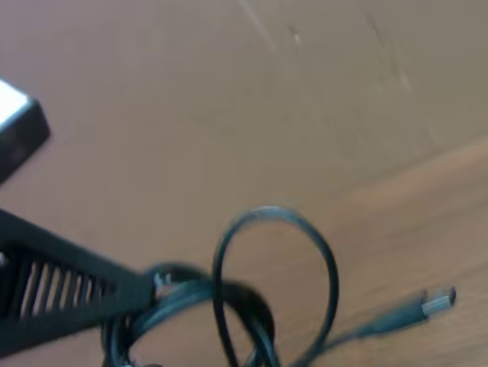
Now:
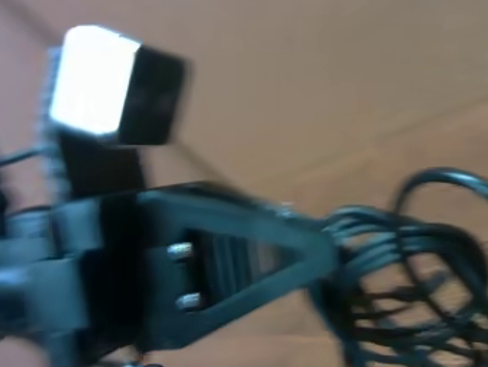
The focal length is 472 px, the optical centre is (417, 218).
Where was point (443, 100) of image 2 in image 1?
[309, 186]
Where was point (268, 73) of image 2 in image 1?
[126, 153]
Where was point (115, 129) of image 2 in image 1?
moved
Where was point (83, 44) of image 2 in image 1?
moved
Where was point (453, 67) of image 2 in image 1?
[318, 151]
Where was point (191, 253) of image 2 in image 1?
moved
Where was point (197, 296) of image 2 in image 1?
moved
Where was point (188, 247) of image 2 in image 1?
moved
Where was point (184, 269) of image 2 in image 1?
moved
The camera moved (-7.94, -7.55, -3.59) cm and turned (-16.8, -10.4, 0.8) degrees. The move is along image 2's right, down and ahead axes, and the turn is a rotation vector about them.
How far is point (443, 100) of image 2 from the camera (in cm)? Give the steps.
Match in image 1: (309, 186)
Lens distortion: small
With the camera's turn undone = (309, 186) rotated by (16.8, 10.4, -0.8) degrees = (392, 43)
Shift in y = 43 - 100 = -57 px
Pixels from centre = 43 - 218 = -175 px
Depth = (focal length * move down - pixels from centre * move ahead) / shift = (472 * (-7.55) - (-175) * (-3.59)) / (-57) = (-3563.6 - 628.25) / (-57) = -4191.85 / (-57) = 73.5 cm
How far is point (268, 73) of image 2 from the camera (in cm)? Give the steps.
Match in image 1: (126, 153)
Lens distortion: small
With the camera's turn undone = (126, 153) rotated by (16.8, 10.4, -0.8) degrees = (214, 18)
Shift in y = 18 - 73 = -55 px
Pixels from centre = 18 - 218 = -200 px
Depth = (focal length * move down - pixels from centre * move ahead) / shift = (472 * (-7.55) - (-200) * (-3.59)) / (-55) = (-3563.6 - 718) / (-55) = -4281.6 / (-55) = 77.8 cm
